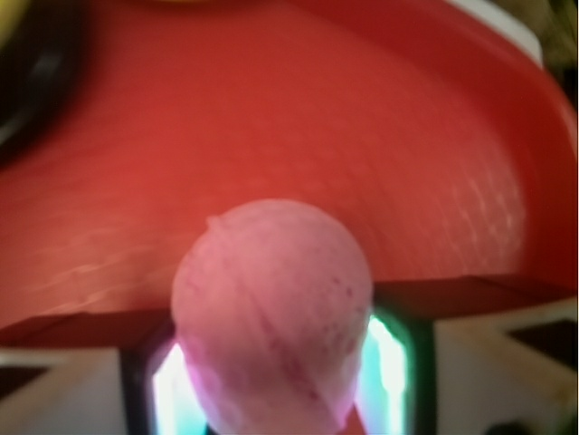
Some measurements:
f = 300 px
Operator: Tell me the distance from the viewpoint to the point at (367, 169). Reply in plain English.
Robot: The point at (367, 169) sits about 9.4 cm away.
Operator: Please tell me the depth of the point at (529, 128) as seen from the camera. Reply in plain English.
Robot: 10.0 cm.
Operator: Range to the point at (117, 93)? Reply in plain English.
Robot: The depth is 9.1 cm.
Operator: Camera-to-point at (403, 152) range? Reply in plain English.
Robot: Maybe 9.7 cm.
